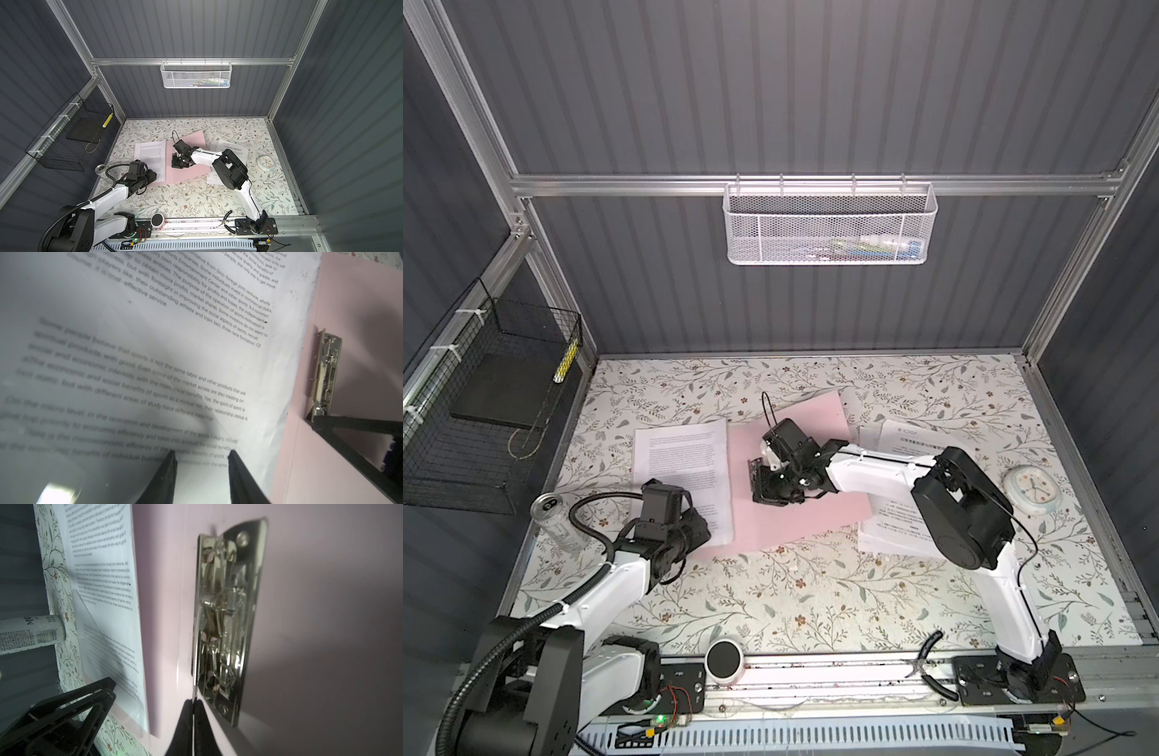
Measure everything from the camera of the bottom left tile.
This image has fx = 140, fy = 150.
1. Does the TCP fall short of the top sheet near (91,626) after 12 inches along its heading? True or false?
False
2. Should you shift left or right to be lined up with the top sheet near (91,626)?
left
